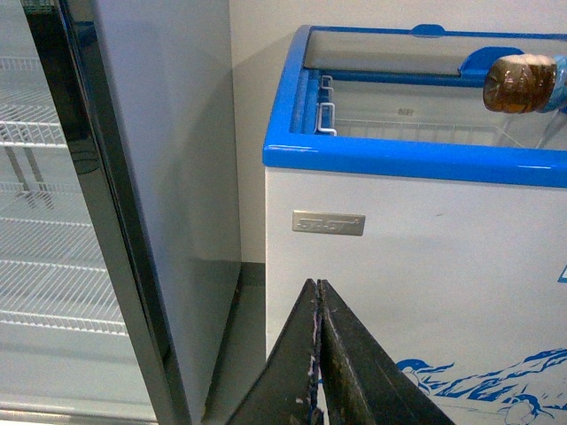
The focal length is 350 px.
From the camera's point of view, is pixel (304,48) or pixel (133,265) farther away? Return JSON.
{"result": "pixel (304,48)"}
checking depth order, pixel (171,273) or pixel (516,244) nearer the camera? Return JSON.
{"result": "pixel (516,244)"}
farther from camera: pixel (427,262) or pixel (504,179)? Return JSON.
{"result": "pixel (427,262)"}
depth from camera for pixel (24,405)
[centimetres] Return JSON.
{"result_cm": 70.6}
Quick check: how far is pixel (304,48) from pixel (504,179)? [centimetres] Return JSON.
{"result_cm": 35.9}
